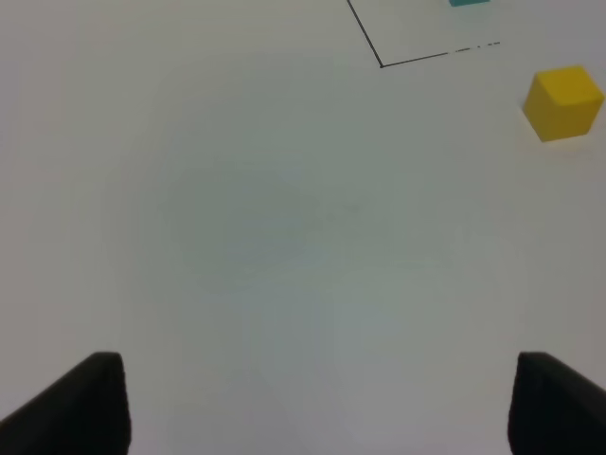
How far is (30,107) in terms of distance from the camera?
49.3 centimetres

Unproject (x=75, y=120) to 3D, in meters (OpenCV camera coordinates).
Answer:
(-0.194, -0.092, 0.482)

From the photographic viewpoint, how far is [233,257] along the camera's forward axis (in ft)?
1.281

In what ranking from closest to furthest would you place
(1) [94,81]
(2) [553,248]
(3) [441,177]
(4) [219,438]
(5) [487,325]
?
(4) [219,438] → (5) [487,325] → (2) [553,248] → (3) [441,177] → (1) [94,81]

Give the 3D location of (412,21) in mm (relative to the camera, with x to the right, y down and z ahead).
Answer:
(104, -209, 578)

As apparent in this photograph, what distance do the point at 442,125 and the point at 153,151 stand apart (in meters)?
0.236

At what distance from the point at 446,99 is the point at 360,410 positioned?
11.52 inches

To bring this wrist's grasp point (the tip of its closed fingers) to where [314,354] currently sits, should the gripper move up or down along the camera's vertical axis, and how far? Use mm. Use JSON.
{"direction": "down", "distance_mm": 43}

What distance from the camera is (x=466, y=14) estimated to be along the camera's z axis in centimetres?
58.4

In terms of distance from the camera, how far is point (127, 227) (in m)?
0.407

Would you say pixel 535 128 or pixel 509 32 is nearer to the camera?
pixel 535 128

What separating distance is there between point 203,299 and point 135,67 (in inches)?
10.50

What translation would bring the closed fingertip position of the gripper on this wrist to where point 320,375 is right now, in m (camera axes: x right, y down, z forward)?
(0.004, 0.054, 0.211)

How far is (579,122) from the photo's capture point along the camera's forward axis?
455 mm

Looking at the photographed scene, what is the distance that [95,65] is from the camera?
0.532m

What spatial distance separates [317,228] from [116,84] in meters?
0.243

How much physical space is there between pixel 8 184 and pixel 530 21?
1.634 feet

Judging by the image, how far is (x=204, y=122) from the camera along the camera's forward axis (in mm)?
481

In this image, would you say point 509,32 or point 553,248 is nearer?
point 553,248

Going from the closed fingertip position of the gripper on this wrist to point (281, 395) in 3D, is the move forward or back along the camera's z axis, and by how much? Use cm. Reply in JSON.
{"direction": "forward", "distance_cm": 20.4}

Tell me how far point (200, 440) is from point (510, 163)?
0.304 meters

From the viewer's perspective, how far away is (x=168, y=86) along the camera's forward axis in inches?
20.14

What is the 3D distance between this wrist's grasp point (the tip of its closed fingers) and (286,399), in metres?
0.213

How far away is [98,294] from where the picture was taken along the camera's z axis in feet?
1.221

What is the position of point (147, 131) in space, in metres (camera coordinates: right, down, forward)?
(-0.132, -0.082, 0.474)

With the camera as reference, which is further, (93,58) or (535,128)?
(93,58)

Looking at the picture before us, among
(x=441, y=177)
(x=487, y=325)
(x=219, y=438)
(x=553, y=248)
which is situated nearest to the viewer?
(x=219, y=438)
